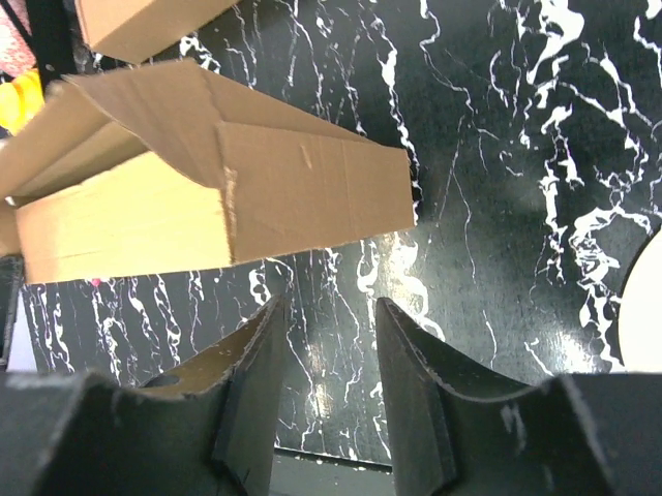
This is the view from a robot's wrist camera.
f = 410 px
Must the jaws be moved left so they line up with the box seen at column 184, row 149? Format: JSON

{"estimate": true}

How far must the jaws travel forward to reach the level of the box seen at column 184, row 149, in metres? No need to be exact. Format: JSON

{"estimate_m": 0.05}

